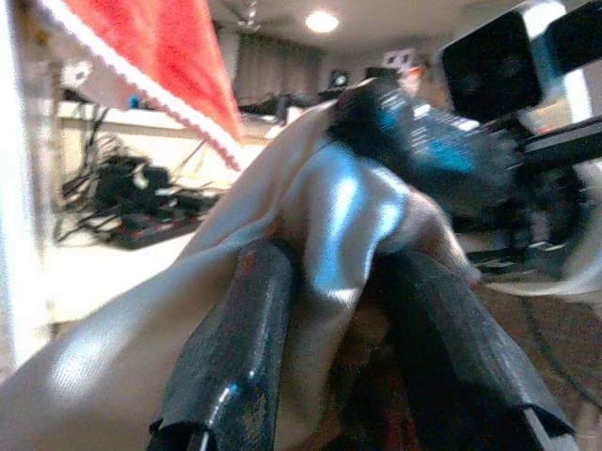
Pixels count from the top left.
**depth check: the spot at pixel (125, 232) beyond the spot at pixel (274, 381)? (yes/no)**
yes

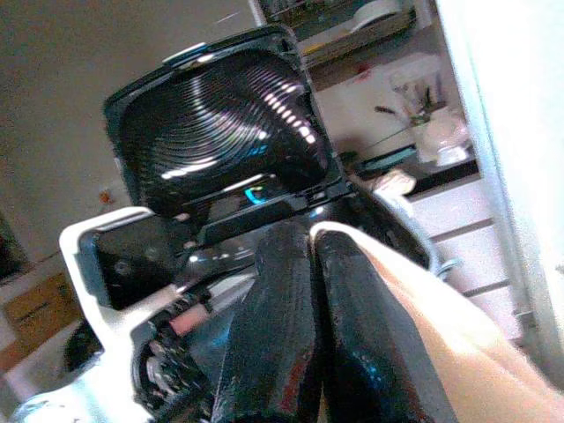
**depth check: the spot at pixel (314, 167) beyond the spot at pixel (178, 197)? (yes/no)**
no

